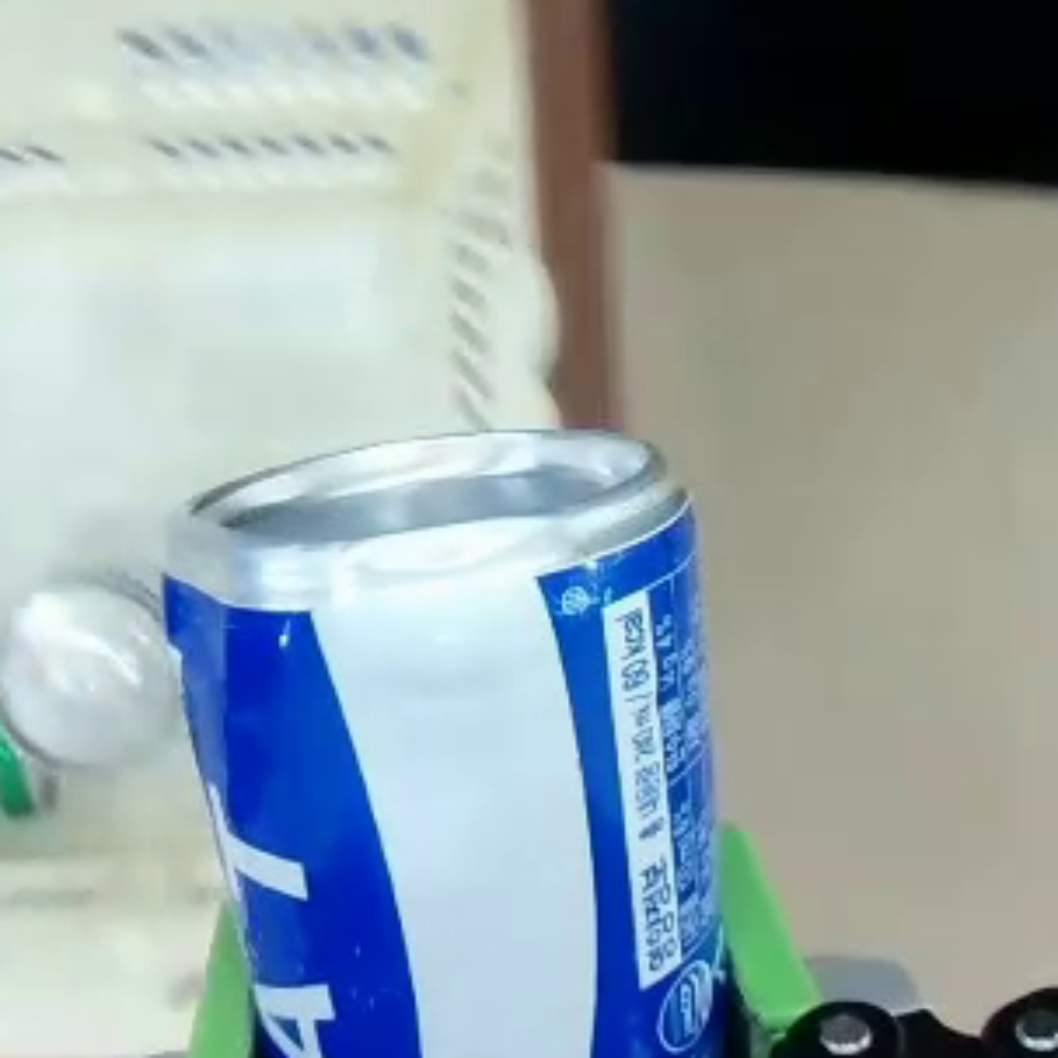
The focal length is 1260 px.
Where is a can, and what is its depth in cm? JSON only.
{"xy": [438, 637], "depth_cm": 9.7}
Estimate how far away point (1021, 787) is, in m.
0.481
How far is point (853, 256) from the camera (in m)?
0.475
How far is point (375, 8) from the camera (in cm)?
27.2
